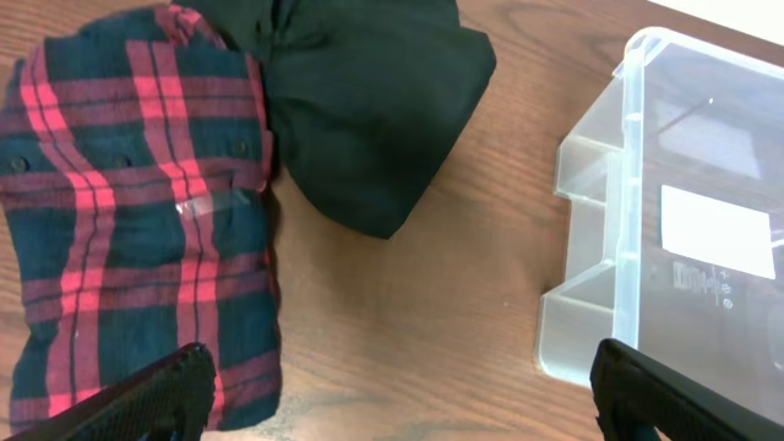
1. The plaid shirt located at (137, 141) — how much sideways and how much up or down to line up?
(a) right 0.17 metres, then up 0.00 metres
(b) left 0.17 metres, then up 0.00 metres
(b) left 0.17 metres, then up 0.00 metres
2. Relative to my fingertips, how far to the side is the container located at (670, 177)?
(a) right 0.29 metres
(b) left 0.29 metres
(a) right 0.29 metres
3. Would the plaid shirt remain out ahead of the end effector after it moves 0.09 metres forward?
(a) No
(b) Yes
(b) Yes
4. Along the gripper's pointing direction, how far is the fingertip plane from the container?
(a) 0.33 metres
(b) 0.17 metres
(a) 0.33 metres
